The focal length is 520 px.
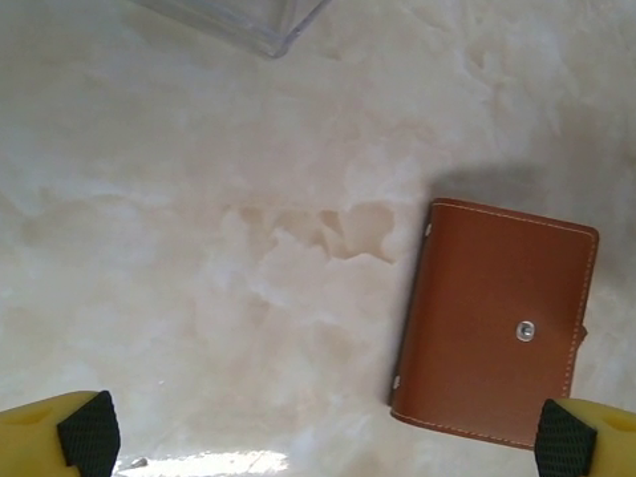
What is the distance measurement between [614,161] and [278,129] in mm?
235

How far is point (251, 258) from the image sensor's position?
210 mm

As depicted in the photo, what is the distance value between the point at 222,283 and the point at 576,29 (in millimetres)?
250

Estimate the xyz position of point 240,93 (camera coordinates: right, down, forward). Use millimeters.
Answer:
(-30, -56, 201)

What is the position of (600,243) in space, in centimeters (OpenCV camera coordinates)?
(17.9, 0.3, 32.8)

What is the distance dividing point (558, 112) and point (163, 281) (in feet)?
0.78

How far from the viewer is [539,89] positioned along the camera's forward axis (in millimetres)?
285

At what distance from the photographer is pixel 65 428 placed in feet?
0.26

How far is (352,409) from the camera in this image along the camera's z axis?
24.2 cm

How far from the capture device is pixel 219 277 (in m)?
0.20

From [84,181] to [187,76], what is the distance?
0.05m

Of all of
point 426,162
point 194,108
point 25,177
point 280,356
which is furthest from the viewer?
point 426,162

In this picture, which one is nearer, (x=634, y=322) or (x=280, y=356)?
(x=280, y=356)

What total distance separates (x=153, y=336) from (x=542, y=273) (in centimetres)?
16.6

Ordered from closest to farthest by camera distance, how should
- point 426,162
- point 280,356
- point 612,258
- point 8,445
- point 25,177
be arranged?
point 8,445
point 25,177
point 280,356
point 426,162
point 612,258

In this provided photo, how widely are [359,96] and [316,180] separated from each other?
4.2cm

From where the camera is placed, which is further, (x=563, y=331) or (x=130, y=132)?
(x=563, y=331)

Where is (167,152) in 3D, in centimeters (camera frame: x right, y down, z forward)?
(-5.4, -3.1, 18.9)

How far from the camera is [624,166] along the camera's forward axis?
0.33m

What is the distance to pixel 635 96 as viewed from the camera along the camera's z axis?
332 millimetres

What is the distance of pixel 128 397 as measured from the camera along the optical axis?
191 millimetres

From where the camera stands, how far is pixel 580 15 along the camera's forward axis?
0.30 meters

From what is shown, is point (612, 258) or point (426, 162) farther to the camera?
point (612, 258)
